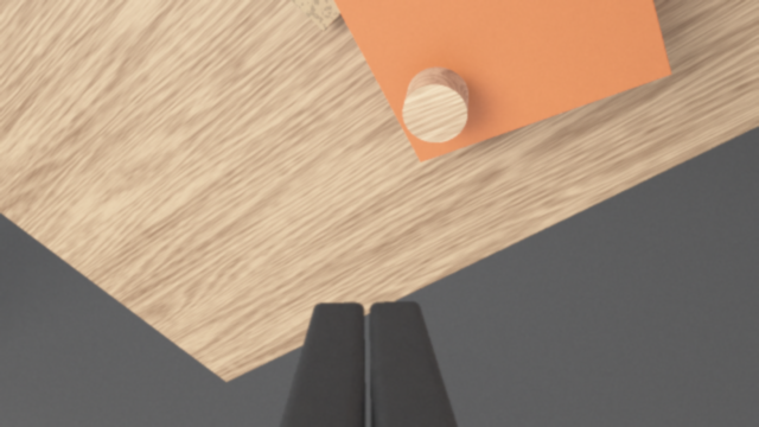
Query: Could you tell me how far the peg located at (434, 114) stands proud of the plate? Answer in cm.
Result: 2.3cm
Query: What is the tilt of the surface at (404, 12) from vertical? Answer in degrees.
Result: 90 deg
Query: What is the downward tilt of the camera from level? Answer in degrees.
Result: 52 deg
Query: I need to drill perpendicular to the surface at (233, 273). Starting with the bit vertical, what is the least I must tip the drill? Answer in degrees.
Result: 0 deg
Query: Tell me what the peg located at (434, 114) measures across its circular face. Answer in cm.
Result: 3.7cm
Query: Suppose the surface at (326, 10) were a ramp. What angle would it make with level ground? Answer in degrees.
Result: 0 deg
